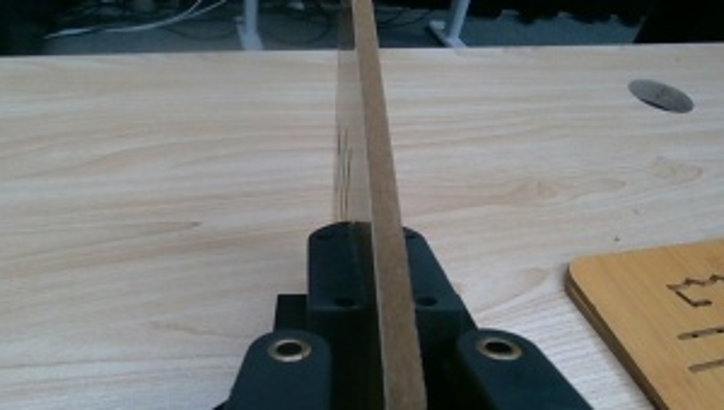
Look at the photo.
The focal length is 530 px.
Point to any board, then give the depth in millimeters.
column 377, row 167, 90 mm

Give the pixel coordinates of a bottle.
This photo doesn't show any bottle.

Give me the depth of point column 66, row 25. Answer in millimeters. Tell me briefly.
Looks like 1539 mm.

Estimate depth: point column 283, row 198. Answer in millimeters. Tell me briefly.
About 278 mm from the camera.

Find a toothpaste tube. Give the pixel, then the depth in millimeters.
The camera can't see the toothpaste tube from here.

